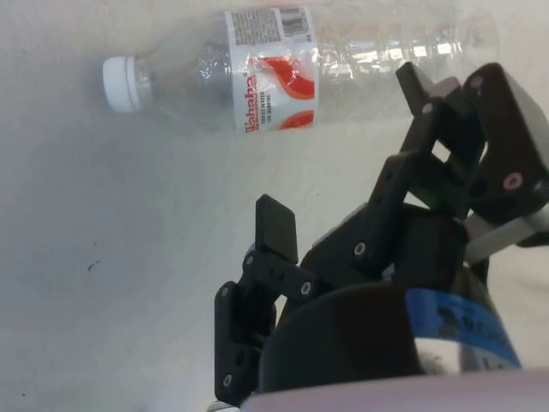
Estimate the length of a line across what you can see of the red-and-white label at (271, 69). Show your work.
Actual size ~ 4.7 cm
Edge pixels: (232, 73), (318, 65)
Size in pixels = sqrt((318 - 232)**2 + (73 - 65)**2) = 86 px
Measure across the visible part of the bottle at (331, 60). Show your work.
Actual size ~ 22.2 cm
Edge pixels: (105, 88), (497, 41)
Size in pixels = sqrt((497 - 105)**2 + (88 - 41)**2) = 395 px
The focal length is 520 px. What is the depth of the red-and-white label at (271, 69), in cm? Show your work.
Distance from the camera = focal length * actual size / size in pixels = 520 * 4.7 / 86 = 28.4 cm
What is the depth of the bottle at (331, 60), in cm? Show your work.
Distance from the camera = focal length * actual size / size in pixels = 520 * 22.2 / 395 = 29.2 cm
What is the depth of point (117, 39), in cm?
32.0
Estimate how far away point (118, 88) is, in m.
0.297
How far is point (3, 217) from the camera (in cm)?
39.7
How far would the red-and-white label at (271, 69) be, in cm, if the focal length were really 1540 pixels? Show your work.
Distance from the camera = focal length * actual size / size in pixels = 1540 * 4.7 / 86 = 84.2 cm
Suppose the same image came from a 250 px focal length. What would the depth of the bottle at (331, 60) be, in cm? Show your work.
Distance from the camera = focal length * actual size / size in pixels = 250 * 22.2 / 395 = 14.1 cm
